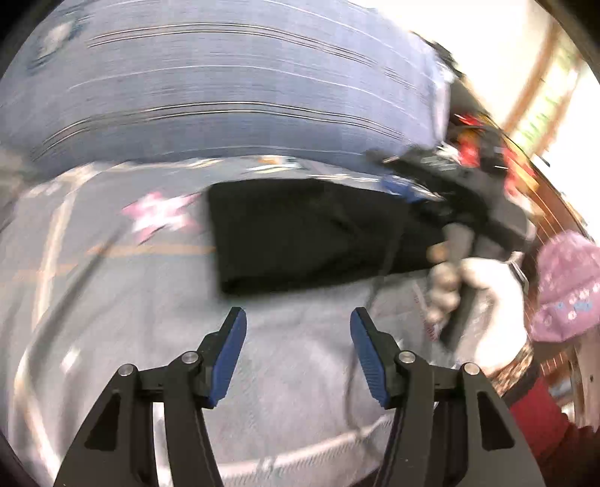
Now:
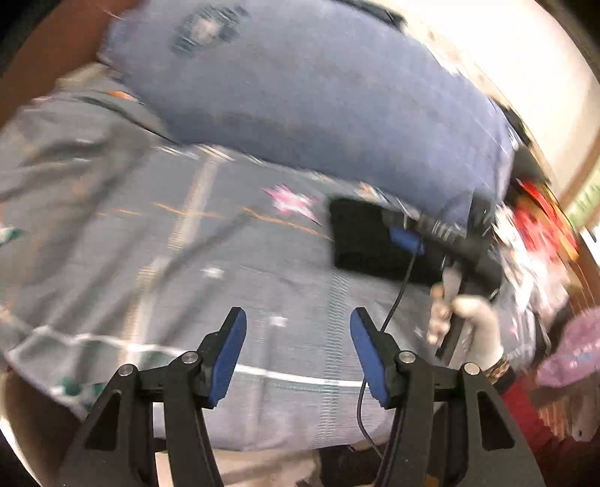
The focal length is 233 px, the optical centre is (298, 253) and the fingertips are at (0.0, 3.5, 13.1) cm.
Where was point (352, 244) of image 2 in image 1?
[245, 253]
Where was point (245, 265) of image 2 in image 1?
[103, 334]
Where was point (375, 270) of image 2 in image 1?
[284, 283]
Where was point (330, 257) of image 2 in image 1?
[215, 281]
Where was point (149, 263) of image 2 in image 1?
[22, 360]
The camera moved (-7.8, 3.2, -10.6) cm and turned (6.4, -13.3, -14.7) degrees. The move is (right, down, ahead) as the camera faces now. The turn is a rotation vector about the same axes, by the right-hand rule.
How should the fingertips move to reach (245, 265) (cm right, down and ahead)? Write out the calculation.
Match in image 1: (103, 334)
Lens distortion: too large to triangulate
Depth by eye ≈ 26.1 cm
Right of the camera = (x - centre x) × depth / focal length = (245 - 298) × 26.1 / 233 = -5.9 cm
Down from the camera = (y - centre y) × depth / focal length = (265 - 253) × 26.1 / 233 = 1.3 cm
From the fingertips = (right, down, depth) - fingertips = (-5.9, 1.3, 26.1) - (0.0, 3.5, 13.1) = (-5.9, -2.2, 13.0) cm
Between the fingers? no
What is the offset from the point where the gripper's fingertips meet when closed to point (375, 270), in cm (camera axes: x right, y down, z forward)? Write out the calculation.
Match in image 1: (284, 283)
Lens distortion: small
Without the rotation = (284, 283) rotated by (-6.4, 13.3, 14.7) degrees = (327, 313)
Parallax in x = 327 - 375 = -48 px
Pixels from centre = 327 - 298 = 29 px
Depth = (focal length × move right - pixels from centre × move ahead) / parallax = (233 × (-7.8) - 29 × (-10.6)) / (-48) = (-1817.4 - (-307.4)) / (-48) = -1510 / (-48) = 31.5 cm
Right of the camera ≈ 10.9 cm
Down from the camera ≈ 2.5 cm
From the fingertips = (right, down, depth) - fingertips = (10.9, 2.5, 31.5) - (0.0, 3.5, 13.1) = (10.9, -1.0, 18.4) cm
Between the fingers? no
